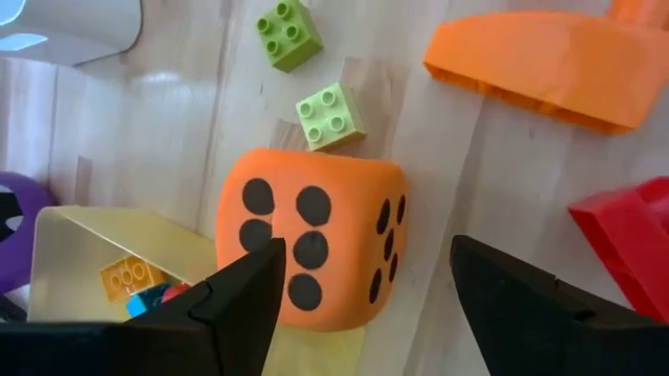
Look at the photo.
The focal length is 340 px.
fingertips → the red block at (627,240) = 113mm
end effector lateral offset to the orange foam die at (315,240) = left: 20mm
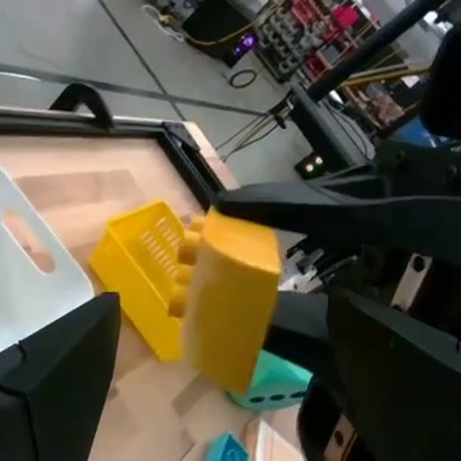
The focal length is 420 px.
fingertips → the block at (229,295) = 22mm
